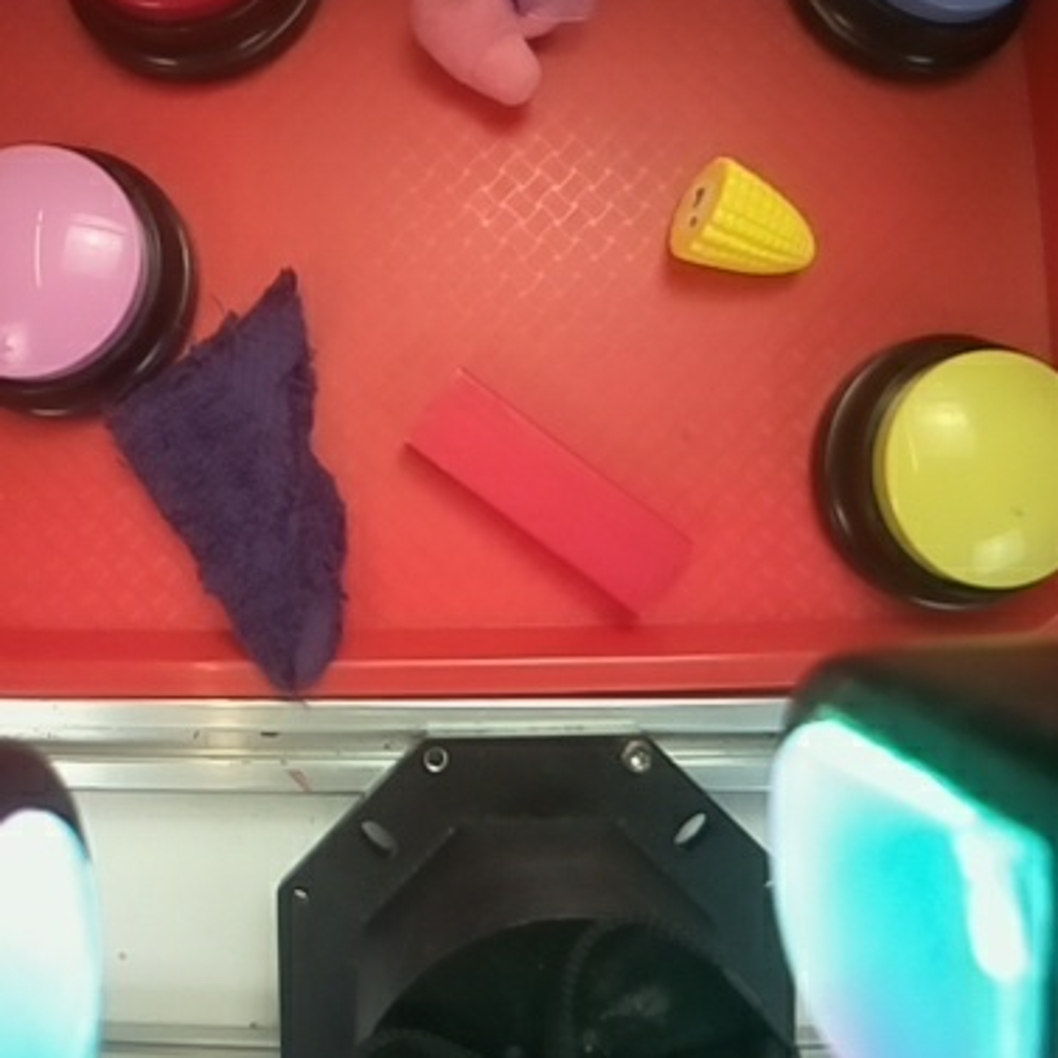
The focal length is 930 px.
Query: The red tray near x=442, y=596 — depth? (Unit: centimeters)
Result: about 29.4 cm
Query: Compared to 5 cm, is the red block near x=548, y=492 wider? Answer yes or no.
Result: no
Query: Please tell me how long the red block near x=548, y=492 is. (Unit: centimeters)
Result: about 9.3 cm
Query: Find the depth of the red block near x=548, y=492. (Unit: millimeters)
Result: about 287 mm
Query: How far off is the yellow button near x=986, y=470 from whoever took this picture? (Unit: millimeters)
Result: about 265 mm
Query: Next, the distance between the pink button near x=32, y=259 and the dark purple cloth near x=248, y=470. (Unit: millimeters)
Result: about 88 mm
